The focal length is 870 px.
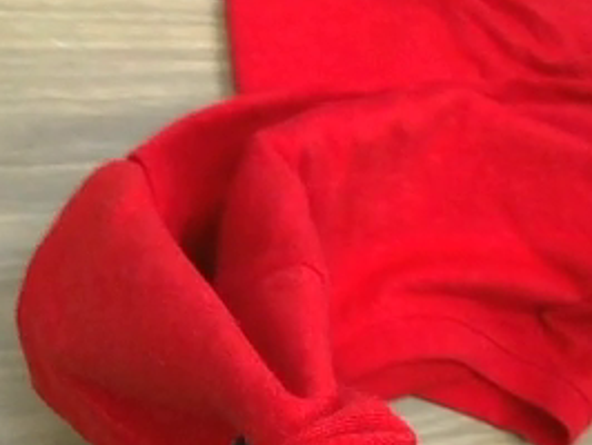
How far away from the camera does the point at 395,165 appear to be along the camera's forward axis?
0.363 m

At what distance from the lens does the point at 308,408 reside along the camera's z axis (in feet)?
0.451

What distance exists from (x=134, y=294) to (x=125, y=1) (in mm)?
203

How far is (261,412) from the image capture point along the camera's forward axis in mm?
139

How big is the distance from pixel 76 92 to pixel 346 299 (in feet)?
0.426

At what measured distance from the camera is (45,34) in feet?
1.120

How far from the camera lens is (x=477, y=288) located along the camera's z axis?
37.0 centimetres

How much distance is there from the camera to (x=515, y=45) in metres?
0.427

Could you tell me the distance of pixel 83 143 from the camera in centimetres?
33.4

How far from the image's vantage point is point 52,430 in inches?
11.71

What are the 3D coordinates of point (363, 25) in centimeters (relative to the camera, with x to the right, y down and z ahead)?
(3.0, -8.6, 40.5)

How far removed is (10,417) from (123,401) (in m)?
0.118

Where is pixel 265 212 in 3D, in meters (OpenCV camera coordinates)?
(-0.010, -0.002, 0.283)

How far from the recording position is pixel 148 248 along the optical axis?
19.8 centimetres

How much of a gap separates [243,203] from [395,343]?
96mm

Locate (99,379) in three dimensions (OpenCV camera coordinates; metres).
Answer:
(-0.045, 0.036, 0.198)
